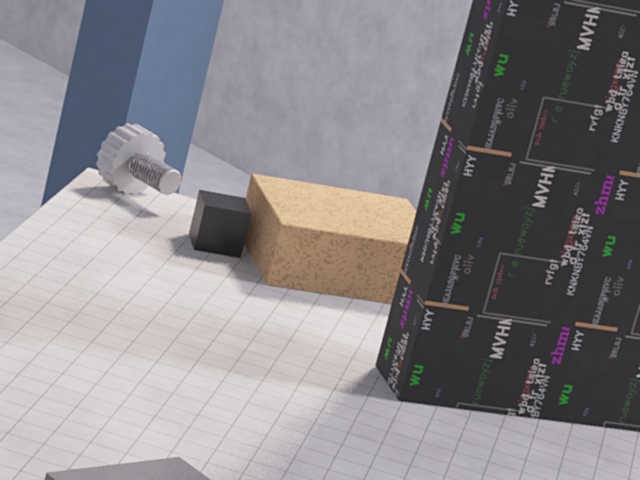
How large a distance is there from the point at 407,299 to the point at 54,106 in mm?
3578

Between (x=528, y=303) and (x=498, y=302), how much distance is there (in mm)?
20

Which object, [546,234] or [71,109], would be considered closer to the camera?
[546,234]

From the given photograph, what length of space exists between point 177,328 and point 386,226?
0.216 m

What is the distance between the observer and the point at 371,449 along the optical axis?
1.476 metres

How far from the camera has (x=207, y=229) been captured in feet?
5.691

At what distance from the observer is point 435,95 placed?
461.2 cm

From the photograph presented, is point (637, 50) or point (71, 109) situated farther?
point (71, 109)

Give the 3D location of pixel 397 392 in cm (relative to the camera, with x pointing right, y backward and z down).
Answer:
(4.8, -156.3, 9.4)

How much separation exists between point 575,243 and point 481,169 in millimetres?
82

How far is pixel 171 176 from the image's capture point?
70.37 inches

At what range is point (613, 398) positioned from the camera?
5.240 ft

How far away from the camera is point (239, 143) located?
497.5 cm

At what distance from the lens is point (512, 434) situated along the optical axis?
155.4 centimetres

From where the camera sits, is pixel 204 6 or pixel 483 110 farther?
pixel 204 6

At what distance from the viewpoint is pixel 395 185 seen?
184.74 inches

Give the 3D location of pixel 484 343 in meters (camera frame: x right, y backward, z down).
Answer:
(0.102, -1.560, 0.064)
